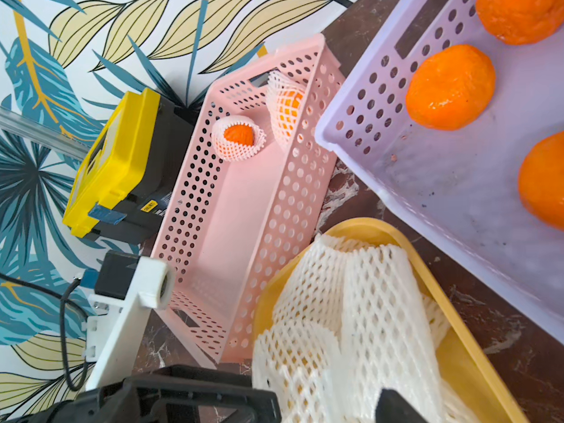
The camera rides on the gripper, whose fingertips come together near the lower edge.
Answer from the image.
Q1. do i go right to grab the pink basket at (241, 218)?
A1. No

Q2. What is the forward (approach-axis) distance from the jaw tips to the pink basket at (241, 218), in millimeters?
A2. 371 mm

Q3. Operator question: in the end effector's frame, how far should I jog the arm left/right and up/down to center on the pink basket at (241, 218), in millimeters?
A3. Left by 22 mm and down by 106 mm

